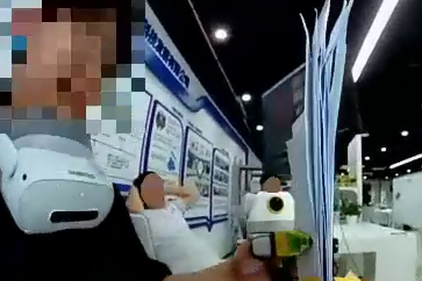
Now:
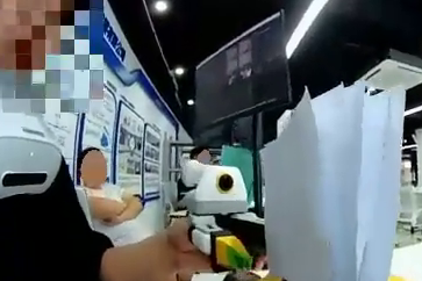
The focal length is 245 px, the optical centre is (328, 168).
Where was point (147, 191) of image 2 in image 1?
[215, 213]
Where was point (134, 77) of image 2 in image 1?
[200, 103]
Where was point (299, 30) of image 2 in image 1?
[363, 54]
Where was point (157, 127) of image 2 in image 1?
[226, 151]
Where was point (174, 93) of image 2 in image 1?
[243, 119]
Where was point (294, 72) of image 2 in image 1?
[362, 96]
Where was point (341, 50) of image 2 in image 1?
[406, 71]
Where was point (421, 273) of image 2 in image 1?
out of view
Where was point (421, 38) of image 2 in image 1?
out of view
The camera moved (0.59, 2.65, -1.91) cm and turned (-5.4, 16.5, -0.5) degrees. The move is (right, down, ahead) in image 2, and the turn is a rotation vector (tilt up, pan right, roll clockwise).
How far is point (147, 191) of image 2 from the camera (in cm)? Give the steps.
In image 1: (215, 213)
Lens distortion: too large to triangulate
Estimated depth ~ 289.5 cm
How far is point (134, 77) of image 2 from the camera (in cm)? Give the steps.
In image 1: (200, 103)
Lens distortion: too large to triangulate
Estimated depth ~ 213.4 cm
